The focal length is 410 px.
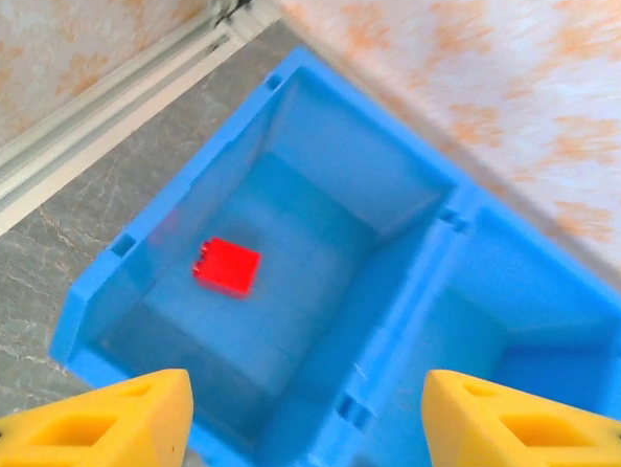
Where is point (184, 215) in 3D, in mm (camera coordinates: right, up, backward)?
(-78, 11, -251)

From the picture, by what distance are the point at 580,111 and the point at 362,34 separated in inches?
8.20

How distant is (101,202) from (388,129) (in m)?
0.223

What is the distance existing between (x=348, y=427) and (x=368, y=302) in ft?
0.287

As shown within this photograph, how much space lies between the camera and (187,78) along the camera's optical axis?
15.14 inches

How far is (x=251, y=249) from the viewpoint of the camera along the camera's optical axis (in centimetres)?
33.6

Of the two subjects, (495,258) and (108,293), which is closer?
(108,293)

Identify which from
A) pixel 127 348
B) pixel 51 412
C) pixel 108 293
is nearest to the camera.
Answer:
pixel 51 412

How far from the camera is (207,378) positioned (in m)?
0.298

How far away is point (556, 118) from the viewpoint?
35.4 cm

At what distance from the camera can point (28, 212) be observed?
29.9 centimetres

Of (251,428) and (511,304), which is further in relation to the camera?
(511,304)

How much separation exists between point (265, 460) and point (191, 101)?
29.4 centimetres

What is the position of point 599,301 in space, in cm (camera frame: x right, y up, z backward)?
(20.3, -4.7, -29.0)

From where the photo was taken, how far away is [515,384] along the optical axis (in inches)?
13.24

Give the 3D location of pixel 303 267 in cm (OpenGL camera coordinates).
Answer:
(-0.6, -2.8, -34.5)

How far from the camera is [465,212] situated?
0.273 meters

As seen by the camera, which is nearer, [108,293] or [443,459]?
[443,459]

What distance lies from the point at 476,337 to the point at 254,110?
0.278 m

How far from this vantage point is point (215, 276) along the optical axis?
0.977ft

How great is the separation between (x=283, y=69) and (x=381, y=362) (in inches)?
7.42

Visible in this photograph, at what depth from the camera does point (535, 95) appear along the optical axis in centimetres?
35.1

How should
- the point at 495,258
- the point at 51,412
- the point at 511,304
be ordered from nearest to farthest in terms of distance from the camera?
1. the point at 51,412
2. the point at 495,258
3. the point at 511,304
